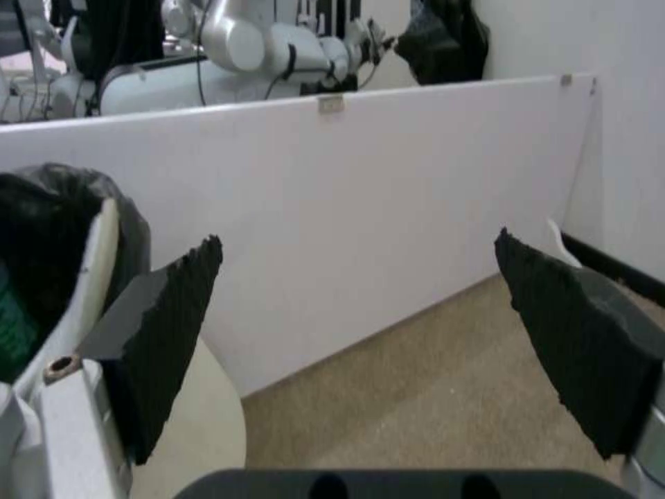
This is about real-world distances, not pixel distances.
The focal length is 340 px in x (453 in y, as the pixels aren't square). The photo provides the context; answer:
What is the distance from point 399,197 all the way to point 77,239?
20.95 inches

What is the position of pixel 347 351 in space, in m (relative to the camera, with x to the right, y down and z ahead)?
(0.030, 0.170, 0.745)

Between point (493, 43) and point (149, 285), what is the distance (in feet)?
4.605

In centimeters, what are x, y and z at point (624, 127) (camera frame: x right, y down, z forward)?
(79.4, -24.5, 91.9)

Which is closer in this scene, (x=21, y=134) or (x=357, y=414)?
(x=21, y=134)

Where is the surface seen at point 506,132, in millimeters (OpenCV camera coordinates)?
(410, -206, 799)

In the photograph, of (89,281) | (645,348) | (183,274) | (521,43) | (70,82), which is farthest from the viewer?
(70,82)

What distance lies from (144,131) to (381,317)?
53.2cm

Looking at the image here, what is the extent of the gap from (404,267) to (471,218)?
0.688 feet

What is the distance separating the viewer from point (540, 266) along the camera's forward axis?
0.100 meters

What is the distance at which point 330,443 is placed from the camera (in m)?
0.591

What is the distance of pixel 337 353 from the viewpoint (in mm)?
731

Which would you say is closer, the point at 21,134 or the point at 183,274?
the point at 183,274

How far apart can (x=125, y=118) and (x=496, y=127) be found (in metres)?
0.733

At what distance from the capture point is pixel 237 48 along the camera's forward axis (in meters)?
0.734

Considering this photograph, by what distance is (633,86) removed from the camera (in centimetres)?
89.2

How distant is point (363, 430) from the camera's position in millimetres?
611

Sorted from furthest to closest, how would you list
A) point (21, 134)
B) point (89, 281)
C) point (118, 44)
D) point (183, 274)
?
point (118, 44) > point (21, 134) > point (89, 281) > point (183, 274)

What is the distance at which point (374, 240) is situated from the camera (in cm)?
68.3

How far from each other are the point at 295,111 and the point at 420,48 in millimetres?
907

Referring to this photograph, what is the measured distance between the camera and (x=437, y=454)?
584 mm

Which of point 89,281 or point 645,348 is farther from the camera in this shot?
point 89,281

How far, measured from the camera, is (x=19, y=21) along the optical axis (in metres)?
2.420
